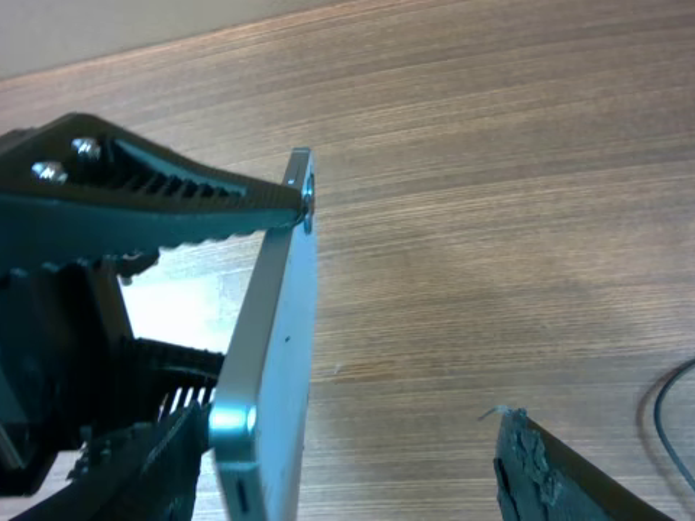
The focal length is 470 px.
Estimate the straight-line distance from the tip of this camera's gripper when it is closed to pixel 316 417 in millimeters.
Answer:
300

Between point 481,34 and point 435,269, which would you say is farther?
point 481,34

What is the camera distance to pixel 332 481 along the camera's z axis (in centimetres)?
36.4

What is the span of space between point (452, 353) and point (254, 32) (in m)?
0.40

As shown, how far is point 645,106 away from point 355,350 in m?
0.32

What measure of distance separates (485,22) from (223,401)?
0.48 meters

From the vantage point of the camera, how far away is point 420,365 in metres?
0.37

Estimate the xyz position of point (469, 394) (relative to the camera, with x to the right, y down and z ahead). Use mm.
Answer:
(94, 103, 361)

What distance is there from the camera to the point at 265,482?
0.08 m

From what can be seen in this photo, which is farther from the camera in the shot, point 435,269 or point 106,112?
point 106,112

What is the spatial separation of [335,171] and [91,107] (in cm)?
30.3

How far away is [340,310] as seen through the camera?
40.1cm

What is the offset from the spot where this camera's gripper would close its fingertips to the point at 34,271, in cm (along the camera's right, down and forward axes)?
(-7.6, -3.2, 1.8)

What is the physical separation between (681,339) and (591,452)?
0.11 m

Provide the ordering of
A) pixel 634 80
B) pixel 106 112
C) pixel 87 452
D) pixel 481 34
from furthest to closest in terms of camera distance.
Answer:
pixel 106 112 → pixel 481 34 → pixel 634 80 → pixel 87 452

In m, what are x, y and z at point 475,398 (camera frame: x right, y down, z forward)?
(0.098, 0.106, 0.359)

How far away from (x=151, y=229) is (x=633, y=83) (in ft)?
1.44

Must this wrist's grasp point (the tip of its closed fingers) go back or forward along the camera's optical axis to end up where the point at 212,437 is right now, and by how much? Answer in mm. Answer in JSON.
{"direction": "back", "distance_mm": 20}

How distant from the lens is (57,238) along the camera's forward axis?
111 millimetres

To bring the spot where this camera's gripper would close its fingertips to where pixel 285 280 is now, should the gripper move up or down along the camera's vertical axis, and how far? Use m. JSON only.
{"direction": "up", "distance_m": 0.030}

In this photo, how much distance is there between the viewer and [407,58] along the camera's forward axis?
45.9cm

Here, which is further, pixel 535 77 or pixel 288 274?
pixel 535 77

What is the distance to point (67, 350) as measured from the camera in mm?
156

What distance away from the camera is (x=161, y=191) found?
13.8 cm

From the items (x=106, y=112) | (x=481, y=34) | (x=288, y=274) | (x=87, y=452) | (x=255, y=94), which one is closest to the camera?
(x=288, y=274)

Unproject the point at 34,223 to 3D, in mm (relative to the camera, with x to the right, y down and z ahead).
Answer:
(-72, -8, 107)

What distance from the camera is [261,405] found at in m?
0.08
